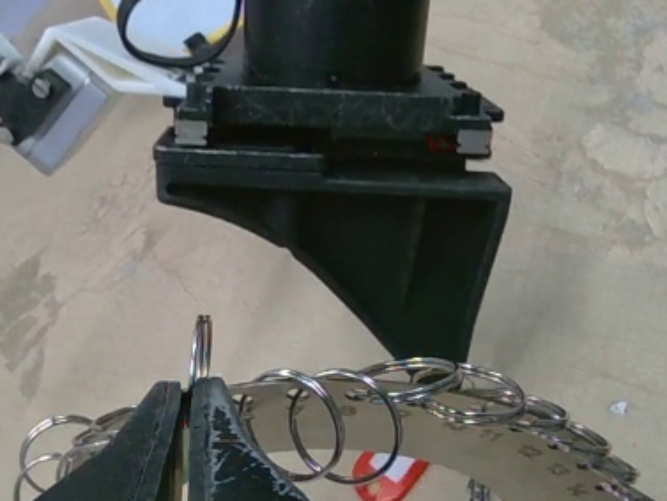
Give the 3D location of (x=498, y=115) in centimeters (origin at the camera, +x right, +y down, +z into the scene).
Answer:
(4.6, -3.8, 22.6)

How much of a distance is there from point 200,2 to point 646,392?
36.7cm

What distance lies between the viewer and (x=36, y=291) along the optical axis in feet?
1.411

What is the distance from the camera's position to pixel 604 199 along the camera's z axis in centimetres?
33.9

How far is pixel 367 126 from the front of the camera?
0.678 ft

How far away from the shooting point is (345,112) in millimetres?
204

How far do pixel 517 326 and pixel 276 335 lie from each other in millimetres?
105

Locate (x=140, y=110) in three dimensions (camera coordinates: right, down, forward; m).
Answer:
(-0.139, -0.099, 0.531)

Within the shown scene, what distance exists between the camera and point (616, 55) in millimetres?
400

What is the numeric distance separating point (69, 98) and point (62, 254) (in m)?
0.241

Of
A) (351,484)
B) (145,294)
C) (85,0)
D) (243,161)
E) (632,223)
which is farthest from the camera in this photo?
(85,0)

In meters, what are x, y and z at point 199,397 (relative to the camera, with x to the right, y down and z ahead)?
(-0.023, 0.025, 0.127)

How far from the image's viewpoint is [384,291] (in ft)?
0.782

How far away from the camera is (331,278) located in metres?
0.237

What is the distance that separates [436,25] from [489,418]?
1.203 ft

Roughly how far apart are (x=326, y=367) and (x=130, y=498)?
0.797 feet

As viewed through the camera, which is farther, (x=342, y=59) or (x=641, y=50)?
(x=641, y=50)

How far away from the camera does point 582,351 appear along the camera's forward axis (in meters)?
0.293

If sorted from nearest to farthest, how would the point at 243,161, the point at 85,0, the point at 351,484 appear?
the point at 243,161
the point at 351,484
the point at 85,0

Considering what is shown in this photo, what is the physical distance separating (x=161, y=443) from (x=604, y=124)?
0.316 meters

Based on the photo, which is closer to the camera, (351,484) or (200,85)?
(200,85)

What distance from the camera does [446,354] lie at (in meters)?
0.252

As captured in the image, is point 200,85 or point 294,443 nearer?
point 294,443
